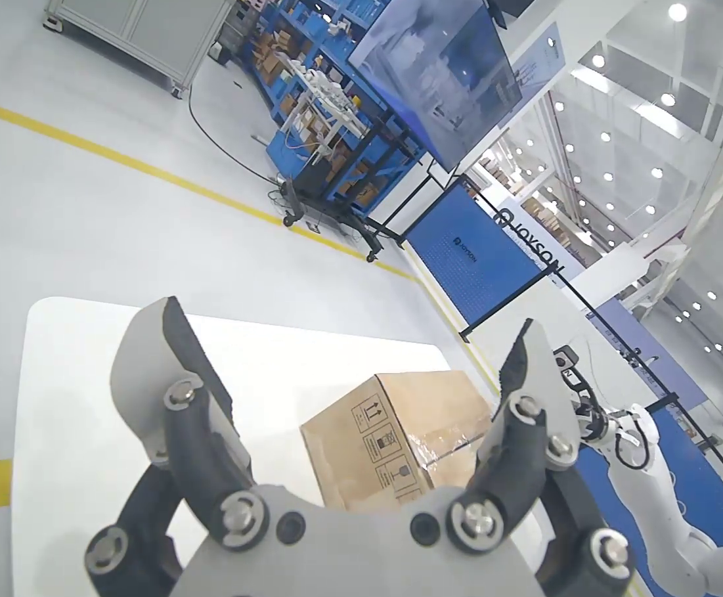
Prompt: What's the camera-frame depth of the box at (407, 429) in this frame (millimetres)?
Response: 364 millimetres

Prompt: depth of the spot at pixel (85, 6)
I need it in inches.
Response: 73.6 inches

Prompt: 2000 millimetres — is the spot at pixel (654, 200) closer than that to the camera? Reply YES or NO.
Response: NO

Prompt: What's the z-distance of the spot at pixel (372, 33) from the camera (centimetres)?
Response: 176.7 centimetres

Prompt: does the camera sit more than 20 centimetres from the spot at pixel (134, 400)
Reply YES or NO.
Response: NO

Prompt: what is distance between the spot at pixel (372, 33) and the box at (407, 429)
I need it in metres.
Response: 2.180 metres

